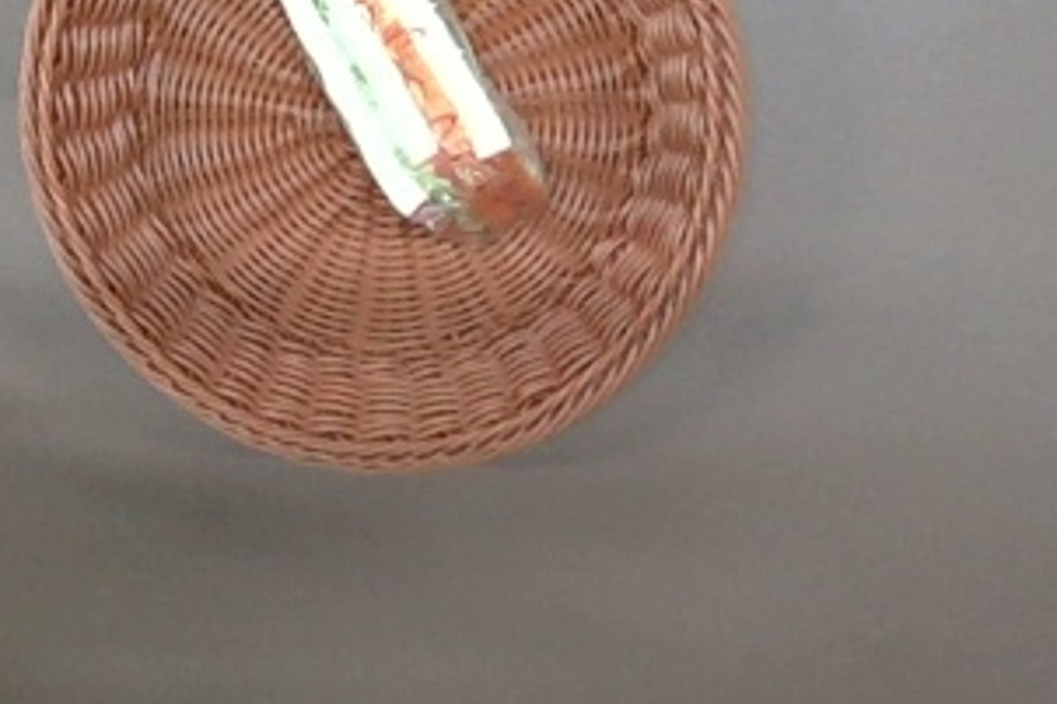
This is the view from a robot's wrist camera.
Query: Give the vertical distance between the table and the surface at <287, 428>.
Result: Approx. 5.1 cm.
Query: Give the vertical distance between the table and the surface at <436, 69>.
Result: Approx. 10.9 cm.
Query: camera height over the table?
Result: Approx. 60.7 cm.
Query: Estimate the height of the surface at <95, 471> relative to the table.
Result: Approx. 0.0 cm.
